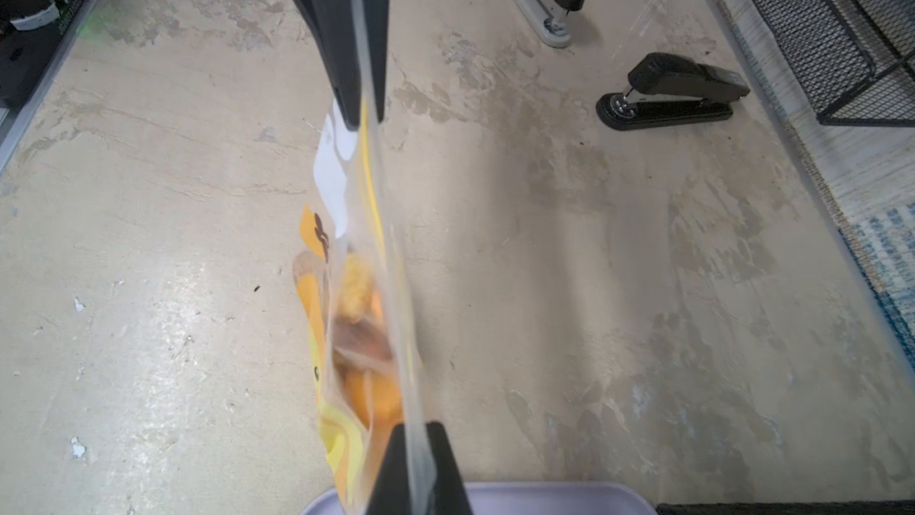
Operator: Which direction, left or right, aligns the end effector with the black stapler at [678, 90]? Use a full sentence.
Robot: Relative to the gripper, the black stapler at [678, 90] is on the right.
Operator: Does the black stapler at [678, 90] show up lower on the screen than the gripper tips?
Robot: No.
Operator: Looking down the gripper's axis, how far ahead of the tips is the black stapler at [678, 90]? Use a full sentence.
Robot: Along the gripper's pointing direction, the black stapler at [678, 90] lies ahead of the fingertips by 32.0 centimetres.
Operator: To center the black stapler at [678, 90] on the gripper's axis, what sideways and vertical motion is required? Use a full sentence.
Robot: The sideways and vertical offset from the gripper's axis to the black stapler at [678, 90] is 24.6 centimetres to the right and 4.3 centimetres up.
